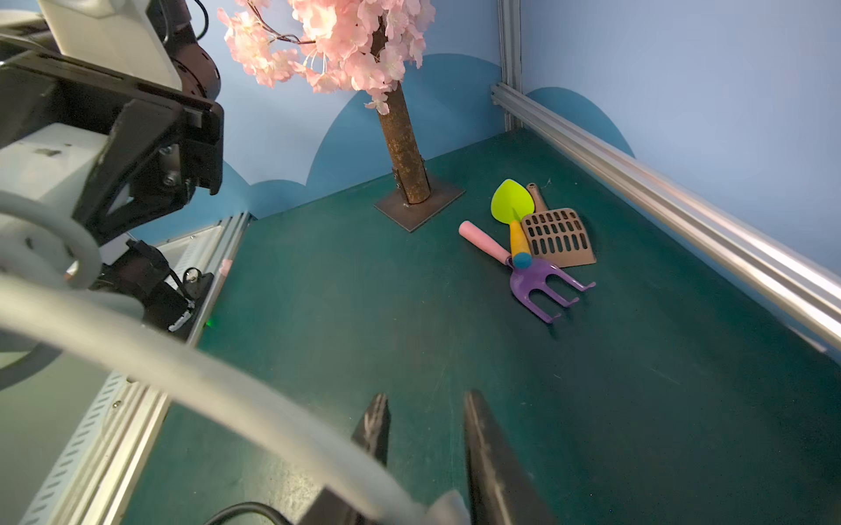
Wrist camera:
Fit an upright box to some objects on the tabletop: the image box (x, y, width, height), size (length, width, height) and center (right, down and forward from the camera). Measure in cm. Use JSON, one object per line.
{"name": "brown slotted scoop", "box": [521, 183, 75, 85], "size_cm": [11.3, 7.9, 2.4], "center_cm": [20.1, -4.3, 44.6]}

